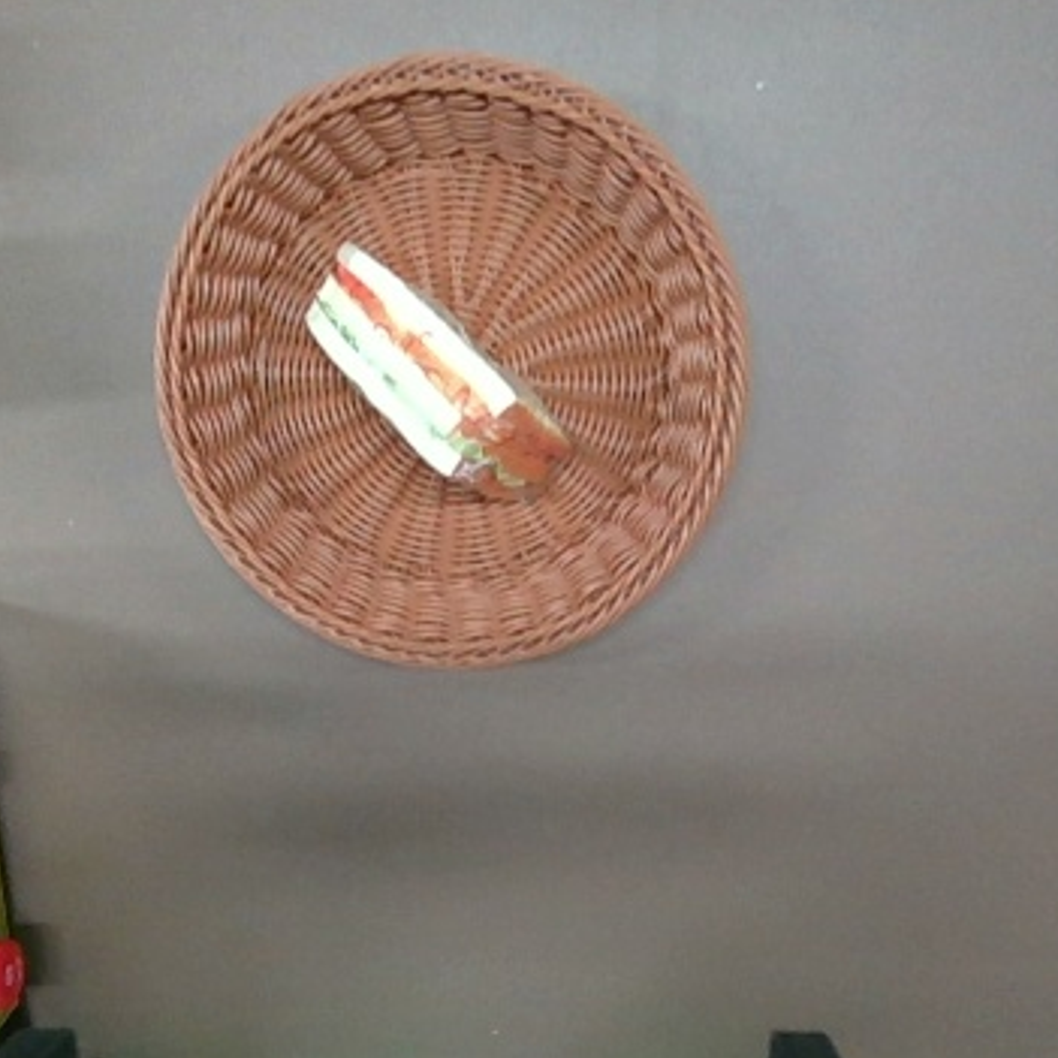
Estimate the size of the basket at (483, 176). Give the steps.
Real size ≈ 29.3 cm
Edges: (452, 55), (452, 664)
Apparent size = 664 - 55 = 609 px
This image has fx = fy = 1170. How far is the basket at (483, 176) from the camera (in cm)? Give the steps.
Depth = focal length × real size / apparent size = 1170 × 29.3 / 609 = 56.3 cm
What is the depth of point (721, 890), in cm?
71.0
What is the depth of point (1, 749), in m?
0.694
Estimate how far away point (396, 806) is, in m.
0.699
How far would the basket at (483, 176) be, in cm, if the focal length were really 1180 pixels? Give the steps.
Depth = focal length × real size / apparent size = 1180 × 29.3 / 609 = 56.8 cm
